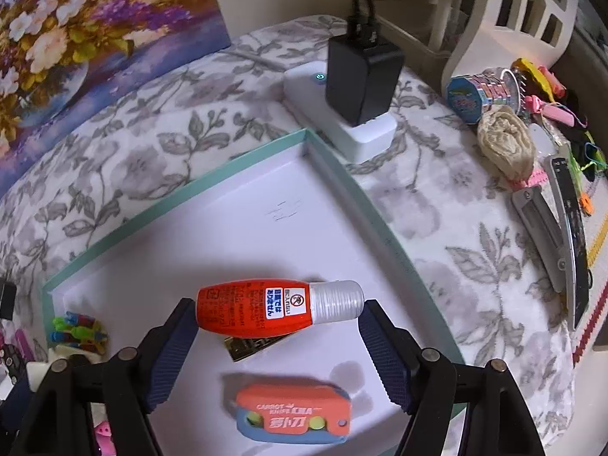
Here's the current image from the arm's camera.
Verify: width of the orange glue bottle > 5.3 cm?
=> no
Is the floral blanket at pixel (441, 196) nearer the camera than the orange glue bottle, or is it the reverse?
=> orange glue bottle
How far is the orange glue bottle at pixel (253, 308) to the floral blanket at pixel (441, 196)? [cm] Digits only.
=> 17.9
